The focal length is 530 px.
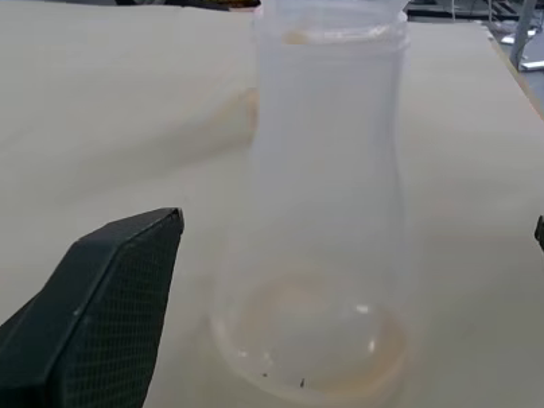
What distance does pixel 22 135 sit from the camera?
0.378 m

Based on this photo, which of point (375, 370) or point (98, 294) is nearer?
point (98, 294)

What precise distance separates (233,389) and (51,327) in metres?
0.134

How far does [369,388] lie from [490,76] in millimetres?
407

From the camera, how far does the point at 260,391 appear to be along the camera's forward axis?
0.186 meters

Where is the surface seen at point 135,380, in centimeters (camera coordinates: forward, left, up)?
(7.7, 1.9, -2.5)

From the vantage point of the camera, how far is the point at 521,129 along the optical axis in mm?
399

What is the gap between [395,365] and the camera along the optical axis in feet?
0.643

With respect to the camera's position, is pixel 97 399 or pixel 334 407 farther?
pixel 334 407

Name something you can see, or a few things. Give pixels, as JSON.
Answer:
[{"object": "bottle", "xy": [311, 236]}]

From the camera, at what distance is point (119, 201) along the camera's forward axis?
0.306 meters

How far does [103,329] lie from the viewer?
0.068 metres

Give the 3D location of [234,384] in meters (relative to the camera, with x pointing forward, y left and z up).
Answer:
(0.188, 0.013, -0.063)

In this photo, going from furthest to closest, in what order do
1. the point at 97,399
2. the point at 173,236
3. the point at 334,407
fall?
the point at 334,407
the point at 173,236
the point at 97,399

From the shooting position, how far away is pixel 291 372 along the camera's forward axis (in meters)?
0.193

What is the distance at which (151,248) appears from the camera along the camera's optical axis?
3.38 inches

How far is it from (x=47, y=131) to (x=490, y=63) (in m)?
0.419
